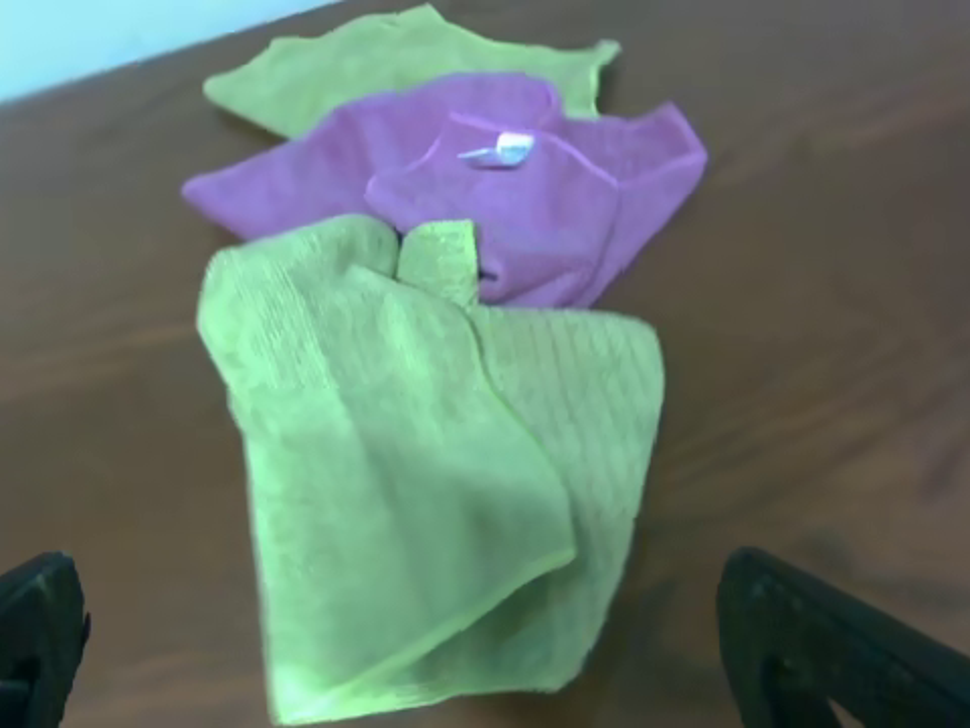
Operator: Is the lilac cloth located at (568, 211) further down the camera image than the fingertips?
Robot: No.
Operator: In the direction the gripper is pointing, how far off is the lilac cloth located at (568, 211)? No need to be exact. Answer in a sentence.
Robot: Only counting the approach direction, the lilac cloth located at (568, 211) is forward of the fingertip plane by 24 cm.
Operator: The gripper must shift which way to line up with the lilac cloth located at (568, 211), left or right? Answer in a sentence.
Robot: With respect to the fingers, the lilac cloth located at (568, 211) is located on the right.
